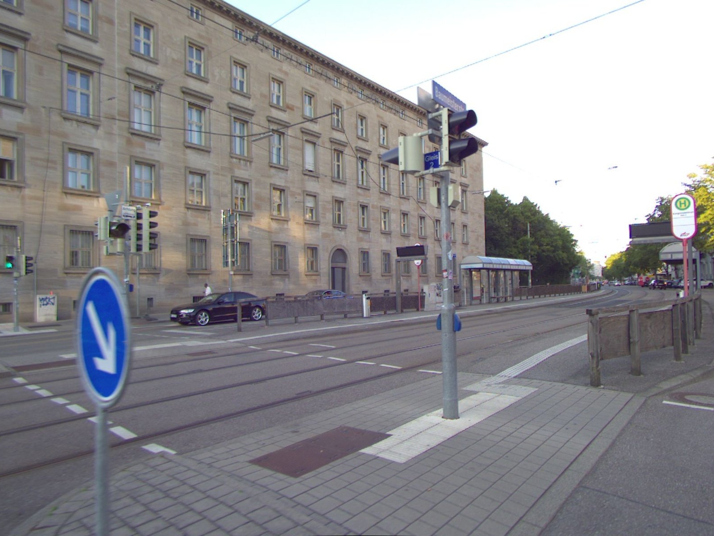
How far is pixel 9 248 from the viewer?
21835 mm

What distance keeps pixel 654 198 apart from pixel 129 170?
74.3 m

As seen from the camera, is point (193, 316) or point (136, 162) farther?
point (136, 162)

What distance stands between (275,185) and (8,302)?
18248 mm

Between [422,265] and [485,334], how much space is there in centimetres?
3675

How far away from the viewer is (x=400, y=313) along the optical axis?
2001 centimetres

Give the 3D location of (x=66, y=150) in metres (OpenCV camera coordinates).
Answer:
(-15.69, -6.09, 24.05)

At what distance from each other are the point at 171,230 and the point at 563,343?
2444 cm

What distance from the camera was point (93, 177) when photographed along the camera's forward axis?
2446 centimetres

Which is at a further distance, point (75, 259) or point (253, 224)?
point (253, 224)

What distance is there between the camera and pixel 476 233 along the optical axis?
59730 mm

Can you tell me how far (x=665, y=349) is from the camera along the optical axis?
8.55 meters

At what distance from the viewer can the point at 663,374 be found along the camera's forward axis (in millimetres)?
6597

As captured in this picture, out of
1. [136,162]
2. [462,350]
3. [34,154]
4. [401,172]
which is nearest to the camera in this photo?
[401,172]

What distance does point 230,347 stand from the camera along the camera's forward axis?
1117cm

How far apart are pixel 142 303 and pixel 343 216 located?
67.1 ft

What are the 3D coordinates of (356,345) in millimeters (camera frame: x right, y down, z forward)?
(-21, 1885, 11138)

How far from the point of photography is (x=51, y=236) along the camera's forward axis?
2295 centimetres

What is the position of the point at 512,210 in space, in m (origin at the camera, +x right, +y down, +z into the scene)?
(25.54, -9.09, 71.83)

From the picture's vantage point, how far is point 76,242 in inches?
945

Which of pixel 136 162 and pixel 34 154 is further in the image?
pixel 136 162

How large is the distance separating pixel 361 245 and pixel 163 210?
1873 cm

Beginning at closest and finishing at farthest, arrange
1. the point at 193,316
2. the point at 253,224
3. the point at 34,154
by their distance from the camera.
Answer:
the point at 193,316, the point at 34,154, the point at 253,224
